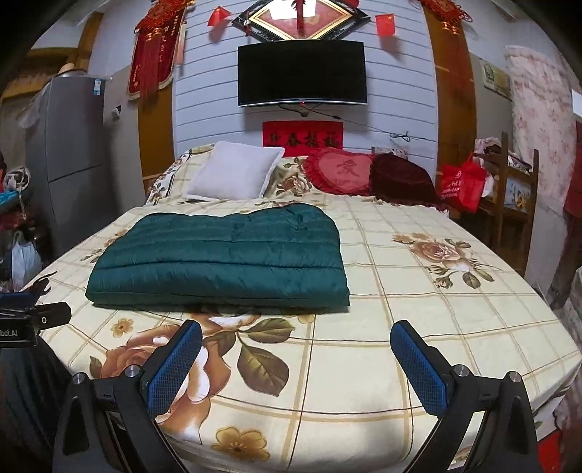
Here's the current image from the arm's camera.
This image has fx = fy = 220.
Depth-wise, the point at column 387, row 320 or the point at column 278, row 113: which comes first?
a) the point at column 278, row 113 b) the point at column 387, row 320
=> b
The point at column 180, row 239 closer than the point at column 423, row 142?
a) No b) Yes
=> b
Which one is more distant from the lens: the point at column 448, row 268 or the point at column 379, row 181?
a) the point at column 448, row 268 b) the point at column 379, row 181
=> b
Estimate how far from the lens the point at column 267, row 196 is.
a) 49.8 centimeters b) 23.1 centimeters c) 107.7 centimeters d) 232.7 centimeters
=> c
